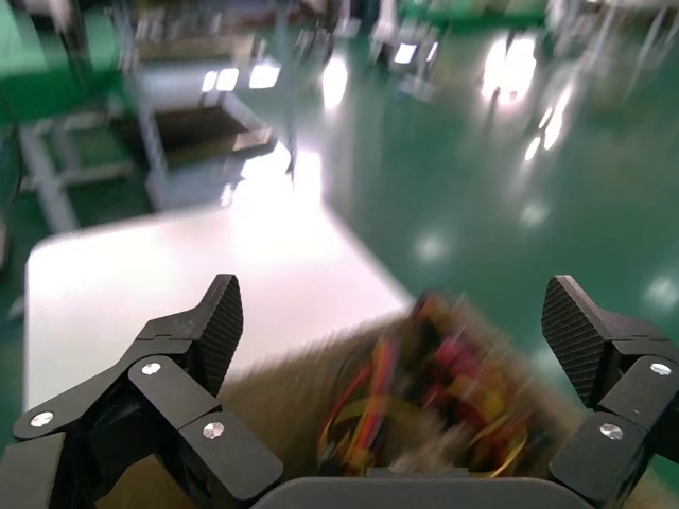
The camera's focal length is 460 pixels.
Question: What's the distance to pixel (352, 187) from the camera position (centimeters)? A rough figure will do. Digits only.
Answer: 259

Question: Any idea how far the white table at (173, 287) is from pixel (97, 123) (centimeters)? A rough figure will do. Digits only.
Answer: 277

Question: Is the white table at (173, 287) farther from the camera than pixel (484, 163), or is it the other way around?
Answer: pixel (484, 163)

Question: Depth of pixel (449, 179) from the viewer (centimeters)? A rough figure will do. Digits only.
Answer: 266

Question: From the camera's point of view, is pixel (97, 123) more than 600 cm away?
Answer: no

